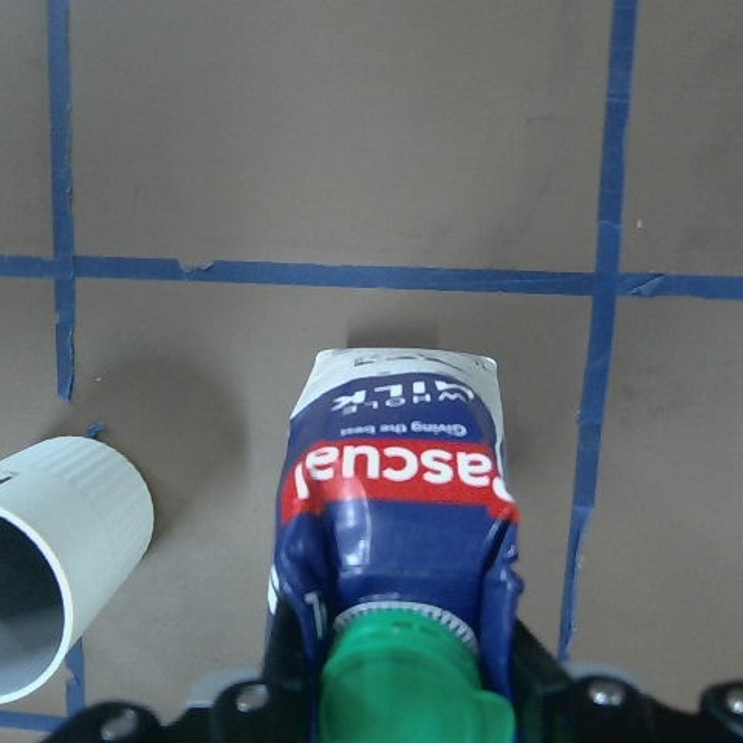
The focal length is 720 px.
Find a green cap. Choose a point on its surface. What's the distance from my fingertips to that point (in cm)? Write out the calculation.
Where the fingertips would meet: at (391, 632), depth ≈ 16.0 cm
Green cap: at (401, 681), depth ≈ 12.5 cm
Ahead = object depth - fingertip depth = 12.5 - 16.0 = -3.5 cm
Right of the fingertips ≈ -0.1 cm
Down from the fingertips ≈ -0.4 cm
Total distance = √(ahead² + right² + down²) = √((-3.5)² + (-0.1)² + (-0.4)²) = 3.5 cm
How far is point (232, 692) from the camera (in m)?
0.112
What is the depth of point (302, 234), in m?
0.317
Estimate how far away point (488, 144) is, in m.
0.303
